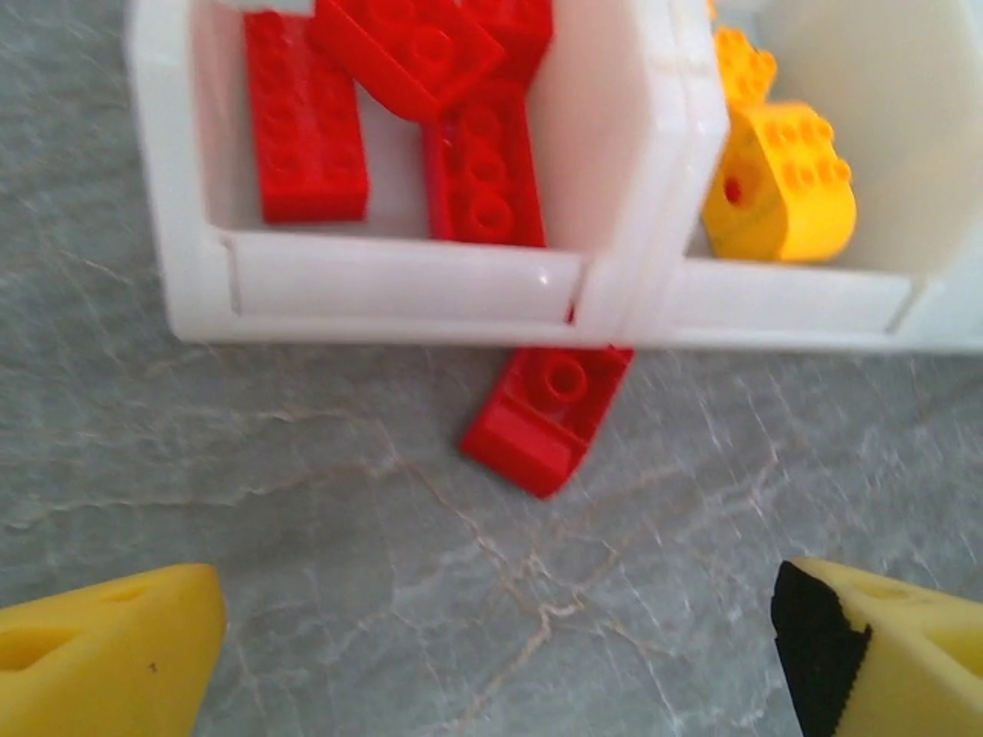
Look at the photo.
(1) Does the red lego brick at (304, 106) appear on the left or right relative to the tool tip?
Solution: left
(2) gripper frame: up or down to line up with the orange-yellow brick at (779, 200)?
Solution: up
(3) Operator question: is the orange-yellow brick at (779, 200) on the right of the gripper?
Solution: yes
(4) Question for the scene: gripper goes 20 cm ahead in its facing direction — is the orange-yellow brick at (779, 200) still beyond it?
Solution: no
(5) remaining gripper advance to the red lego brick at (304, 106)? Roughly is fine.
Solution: 13 cm
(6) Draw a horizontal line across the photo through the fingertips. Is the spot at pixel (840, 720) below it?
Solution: yes
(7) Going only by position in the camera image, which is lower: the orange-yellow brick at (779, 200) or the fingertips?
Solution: the fingertips
